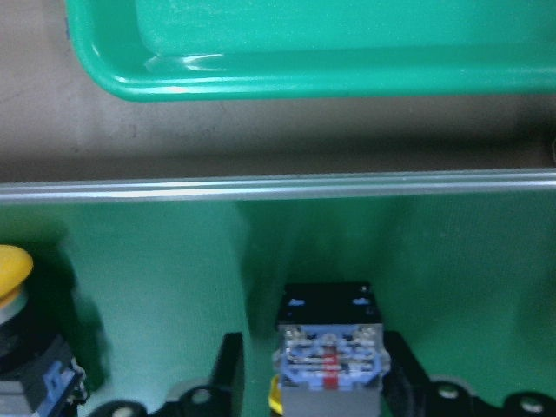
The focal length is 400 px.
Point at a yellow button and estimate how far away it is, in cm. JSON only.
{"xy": [16, 262], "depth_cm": 14.7}
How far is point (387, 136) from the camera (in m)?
0.201
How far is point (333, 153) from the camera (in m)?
0.205
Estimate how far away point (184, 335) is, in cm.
16.2
